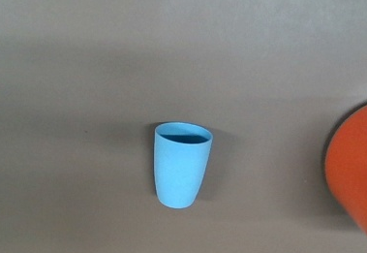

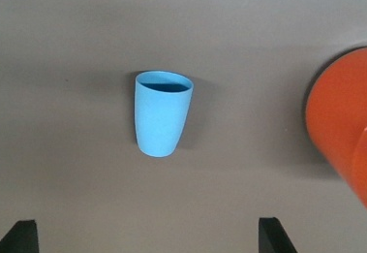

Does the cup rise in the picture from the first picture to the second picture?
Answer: yes
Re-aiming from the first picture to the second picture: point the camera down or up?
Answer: down
